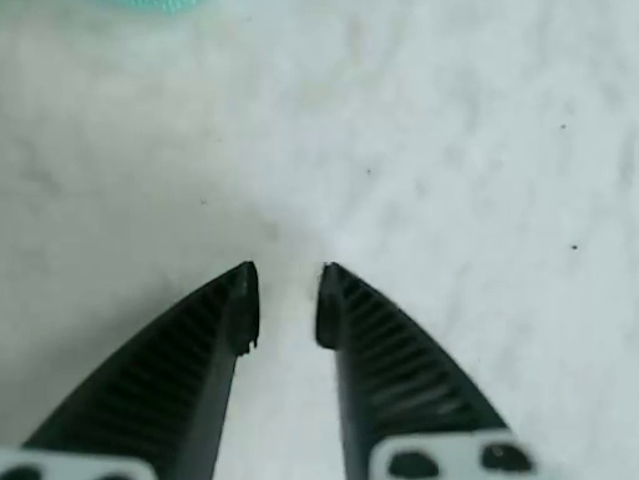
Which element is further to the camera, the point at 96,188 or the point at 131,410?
the point at 96,188

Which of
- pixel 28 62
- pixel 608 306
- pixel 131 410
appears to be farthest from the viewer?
pixel 608 306

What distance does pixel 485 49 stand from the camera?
0.149 metres

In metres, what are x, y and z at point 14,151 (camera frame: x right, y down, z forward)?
(-0.066, -0.019, 0.121)

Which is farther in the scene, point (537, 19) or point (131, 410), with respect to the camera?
point (537, 19)

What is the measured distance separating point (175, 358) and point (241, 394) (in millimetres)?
35

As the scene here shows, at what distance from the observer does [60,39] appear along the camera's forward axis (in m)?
0.123

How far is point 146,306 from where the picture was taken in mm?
128

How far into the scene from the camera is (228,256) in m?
0.133

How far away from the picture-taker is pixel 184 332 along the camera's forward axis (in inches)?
4.30

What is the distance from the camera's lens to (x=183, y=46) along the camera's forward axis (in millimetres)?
130

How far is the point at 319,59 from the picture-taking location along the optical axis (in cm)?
13.9

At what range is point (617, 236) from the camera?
0.515 ft

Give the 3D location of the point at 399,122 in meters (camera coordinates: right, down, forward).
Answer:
(0.020, -0.030, 0.143)

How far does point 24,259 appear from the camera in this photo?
12.2cm

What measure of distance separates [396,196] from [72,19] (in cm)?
8.6

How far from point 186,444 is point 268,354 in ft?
0.151

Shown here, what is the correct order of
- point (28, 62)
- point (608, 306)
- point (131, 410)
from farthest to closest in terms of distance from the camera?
point (608, 306)
point (28, 62)
point (131, 410)

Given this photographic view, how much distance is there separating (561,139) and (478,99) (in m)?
0.026

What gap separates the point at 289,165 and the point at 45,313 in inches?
2.52

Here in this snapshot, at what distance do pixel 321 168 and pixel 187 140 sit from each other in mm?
33

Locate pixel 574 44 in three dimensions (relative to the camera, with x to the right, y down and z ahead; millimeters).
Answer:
(70, -54, 155)
